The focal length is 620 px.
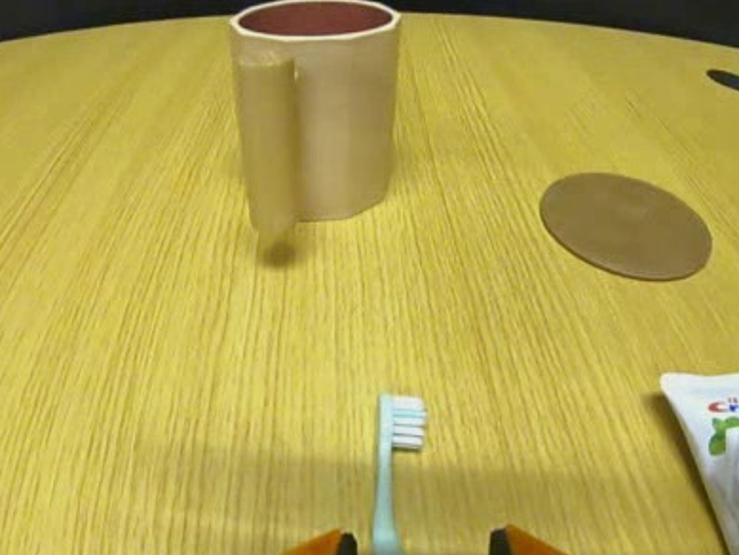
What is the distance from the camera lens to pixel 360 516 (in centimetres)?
17.7

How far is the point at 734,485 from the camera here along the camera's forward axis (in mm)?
161

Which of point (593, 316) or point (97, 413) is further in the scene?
point (593, 316)

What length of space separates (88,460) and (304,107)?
181 mm

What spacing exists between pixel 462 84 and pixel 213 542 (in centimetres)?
38.2

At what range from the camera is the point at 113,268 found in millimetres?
263

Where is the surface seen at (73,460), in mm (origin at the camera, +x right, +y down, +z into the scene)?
(-105, 71, 186)

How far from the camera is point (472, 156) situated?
1.125ft

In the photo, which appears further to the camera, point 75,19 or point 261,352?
point 75,19

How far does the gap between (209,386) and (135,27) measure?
503 millimetres

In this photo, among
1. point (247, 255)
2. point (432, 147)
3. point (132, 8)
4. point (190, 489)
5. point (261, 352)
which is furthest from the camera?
point (132, 8)

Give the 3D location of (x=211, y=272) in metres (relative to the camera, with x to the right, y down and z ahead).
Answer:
(-0.070, -0.003, 0.262)

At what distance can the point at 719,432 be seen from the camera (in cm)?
17.6

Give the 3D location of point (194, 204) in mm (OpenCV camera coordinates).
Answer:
(-90, -43, 302)

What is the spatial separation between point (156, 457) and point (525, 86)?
38.6cm

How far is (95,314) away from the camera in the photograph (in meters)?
0.24

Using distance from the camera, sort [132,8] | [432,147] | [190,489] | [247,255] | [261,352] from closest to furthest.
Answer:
[190,489]
[261,352]
[247,255]
[432,147]
[132,8]

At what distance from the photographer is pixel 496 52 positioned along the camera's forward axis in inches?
19.09

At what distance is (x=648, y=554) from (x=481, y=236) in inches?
7.05

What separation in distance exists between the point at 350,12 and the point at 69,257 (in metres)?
0.19

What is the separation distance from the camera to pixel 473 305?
0.25 meters

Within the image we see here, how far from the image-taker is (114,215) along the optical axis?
0.29 m

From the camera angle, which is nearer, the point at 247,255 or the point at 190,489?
the point at 190,489
